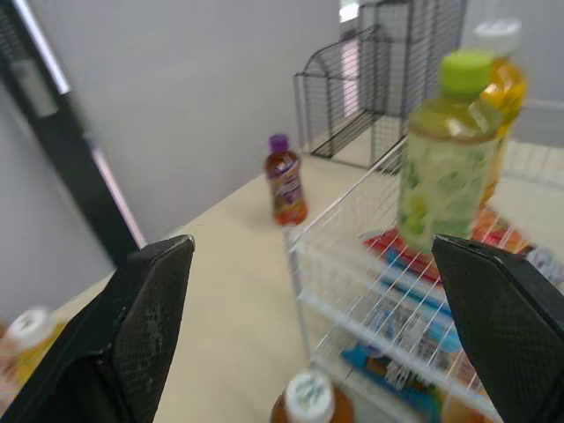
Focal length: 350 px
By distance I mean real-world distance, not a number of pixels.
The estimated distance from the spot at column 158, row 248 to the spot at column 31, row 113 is 0.579m.
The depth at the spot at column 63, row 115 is 0.560m.
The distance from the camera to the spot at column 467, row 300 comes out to 0.084m.
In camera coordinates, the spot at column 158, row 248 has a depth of 0.084m.
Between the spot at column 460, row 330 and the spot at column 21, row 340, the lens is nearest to the spot at column 460, row 330.
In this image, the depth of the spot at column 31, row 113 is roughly 0.517m.
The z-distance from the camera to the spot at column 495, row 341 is 0.073m.
